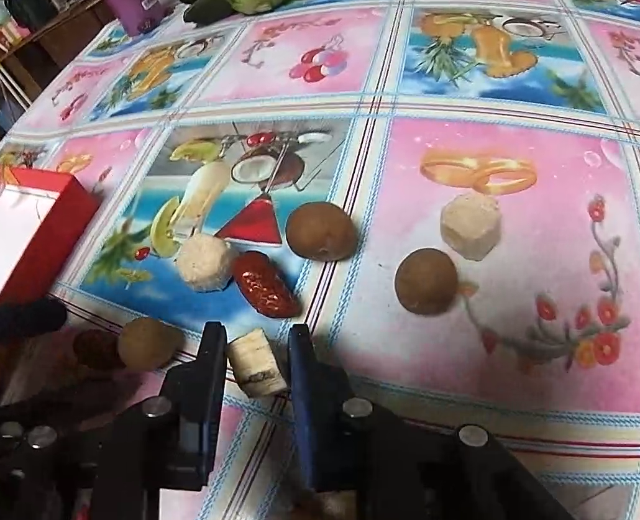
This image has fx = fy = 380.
Along the camera's viewing axis, the pale cube at (x=258, y=365) is 0.108m out.
Along the camera's viewing axis, the pale chunk at (x=473, y=228) is 0.124m out.
Along the camera's viewing axis, point (x=373, y=287) is 0.138m out.
Along the camera's viewing axis, point (x=557, y=112) is 0.157m out.
Along the camera's viewing axis, point (x=420, y=141) is 0.167m out.
Along the camera's viewing axis, point (x=268, y=48) is 0.258m out.
The camera depth at point (x=552, y=209) is 0.133m.
